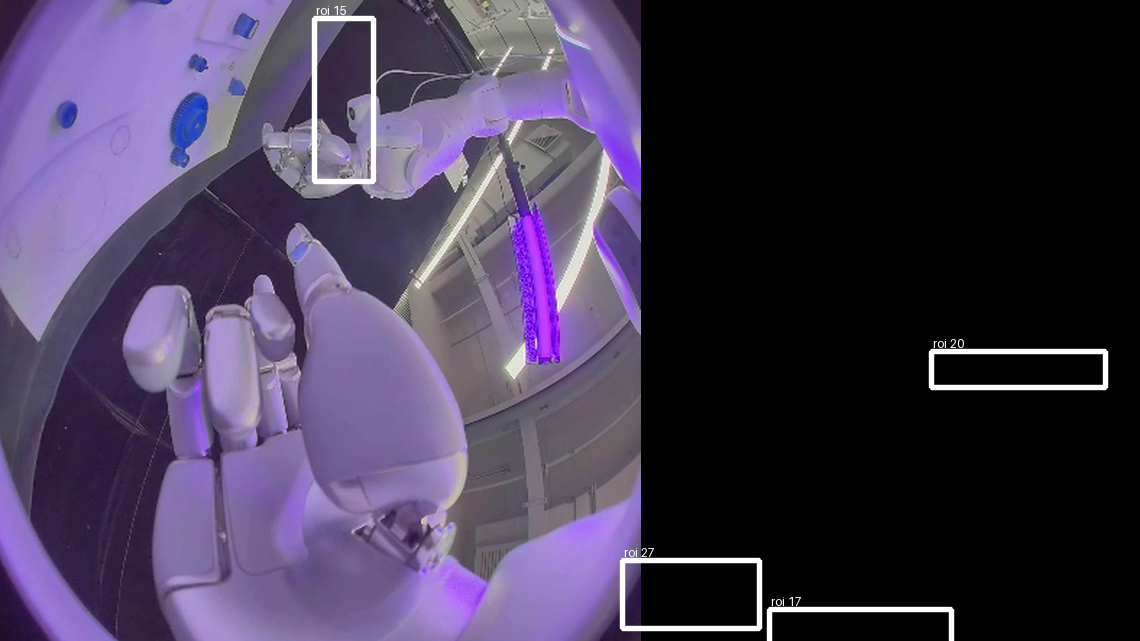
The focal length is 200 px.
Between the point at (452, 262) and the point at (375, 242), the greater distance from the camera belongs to the point at (452, 262).
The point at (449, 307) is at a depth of 270.0 cm.
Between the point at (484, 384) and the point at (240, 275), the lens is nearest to the point at (240, 275).
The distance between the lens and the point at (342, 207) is 99.7 cm.
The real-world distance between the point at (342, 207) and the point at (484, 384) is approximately 272.8 cm.
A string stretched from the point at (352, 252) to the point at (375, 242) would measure 15.3 cm.
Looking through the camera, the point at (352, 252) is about 111.9 cm away.
